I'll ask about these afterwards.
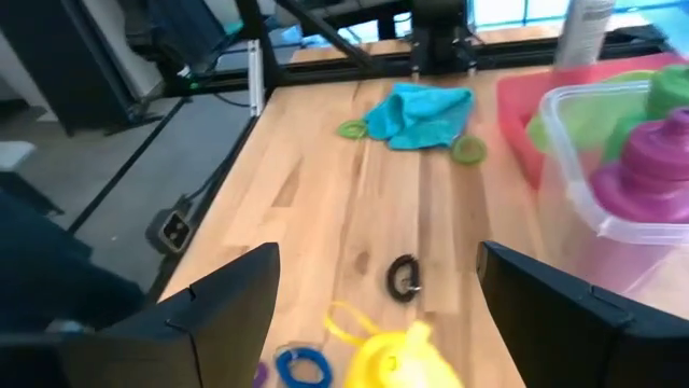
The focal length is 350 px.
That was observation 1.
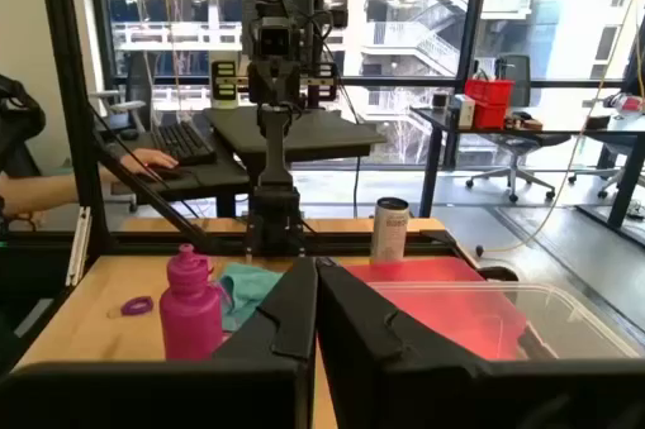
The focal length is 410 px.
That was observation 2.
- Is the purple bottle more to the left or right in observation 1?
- Right
